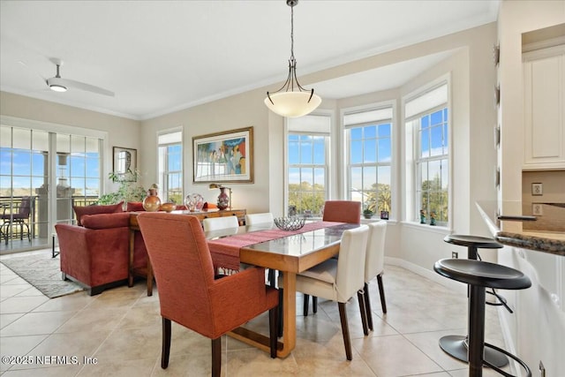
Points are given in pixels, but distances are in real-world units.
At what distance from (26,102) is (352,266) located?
20.9 ft

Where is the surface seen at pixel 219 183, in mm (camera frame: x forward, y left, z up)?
(5234, 1197, 100)

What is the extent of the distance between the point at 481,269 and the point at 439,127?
109 inches

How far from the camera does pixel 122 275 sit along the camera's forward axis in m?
3.21

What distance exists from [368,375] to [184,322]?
3.83 ft

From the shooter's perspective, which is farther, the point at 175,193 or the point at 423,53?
the point at 175,193

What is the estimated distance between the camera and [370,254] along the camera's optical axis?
7.23 feet

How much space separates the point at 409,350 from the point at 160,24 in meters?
3.78

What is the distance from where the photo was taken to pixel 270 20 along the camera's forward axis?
290 centimetres

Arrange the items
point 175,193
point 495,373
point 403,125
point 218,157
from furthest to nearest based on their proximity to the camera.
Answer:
point 175,193 → point 218,157 → point 403,125 → point 495,373

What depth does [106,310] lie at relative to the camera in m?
2.60

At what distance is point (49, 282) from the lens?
10.9 feet

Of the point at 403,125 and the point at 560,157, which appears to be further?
the point at 403,125

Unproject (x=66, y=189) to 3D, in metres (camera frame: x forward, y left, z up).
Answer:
(5.62, 4.40, -0.02)

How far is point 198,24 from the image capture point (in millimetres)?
2965

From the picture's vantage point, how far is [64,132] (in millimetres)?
5527

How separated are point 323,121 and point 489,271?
3667 millimetres

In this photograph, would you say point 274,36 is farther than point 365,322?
Yes

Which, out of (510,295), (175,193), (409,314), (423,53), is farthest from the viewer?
(175,193)

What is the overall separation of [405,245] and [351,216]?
1107mm

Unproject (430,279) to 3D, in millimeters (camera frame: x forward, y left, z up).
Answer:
(3400, -1822, -1121)

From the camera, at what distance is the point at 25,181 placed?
5121 mm

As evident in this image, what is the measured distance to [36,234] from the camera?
17.2 feet
